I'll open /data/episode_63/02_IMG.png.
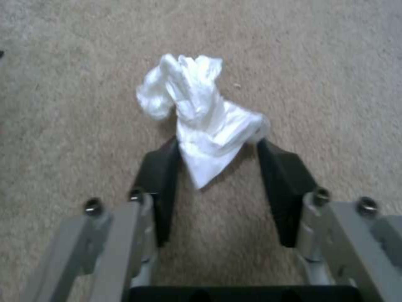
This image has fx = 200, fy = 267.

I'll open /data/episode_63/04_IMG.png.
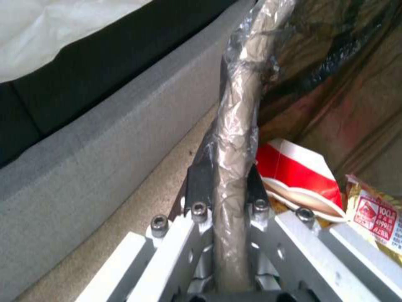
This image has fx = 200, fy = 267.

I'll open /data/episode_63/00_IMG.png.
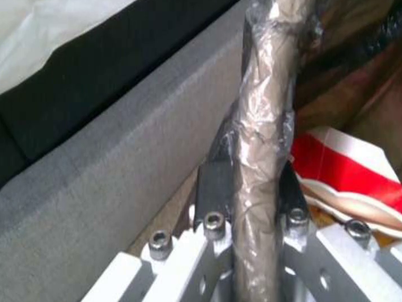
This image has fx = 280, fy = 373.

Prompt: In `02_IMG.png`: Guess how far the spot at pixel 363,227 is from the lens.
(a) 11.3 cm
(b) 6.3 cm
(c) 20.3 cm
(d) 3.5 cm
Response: b

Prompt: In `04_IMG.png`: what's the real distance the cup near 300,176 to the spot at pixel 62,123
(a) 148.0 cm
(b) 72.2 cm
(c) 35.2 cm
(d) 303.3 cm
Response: c

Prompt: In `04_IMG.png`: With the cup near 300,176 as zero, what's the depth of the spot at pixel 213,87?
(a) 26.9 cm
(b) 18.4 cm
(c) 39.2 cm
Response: c

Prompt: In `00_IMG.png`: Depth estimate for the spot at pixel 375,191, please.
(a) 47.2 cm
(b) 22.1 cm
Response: b

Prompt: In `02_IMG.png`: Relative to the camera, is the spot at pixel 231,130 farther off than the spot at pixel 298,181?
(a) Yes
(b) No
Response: a

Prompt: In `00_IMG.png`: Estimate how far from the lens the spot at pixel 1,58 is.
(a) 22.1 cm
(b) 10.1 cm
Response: a

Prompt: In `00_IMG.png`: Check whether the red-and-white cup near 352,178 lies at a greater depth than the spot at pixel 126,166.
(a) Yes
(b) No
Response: b

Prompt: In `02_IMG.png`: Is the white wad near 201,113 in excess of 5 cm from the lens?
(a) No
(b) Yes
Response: b

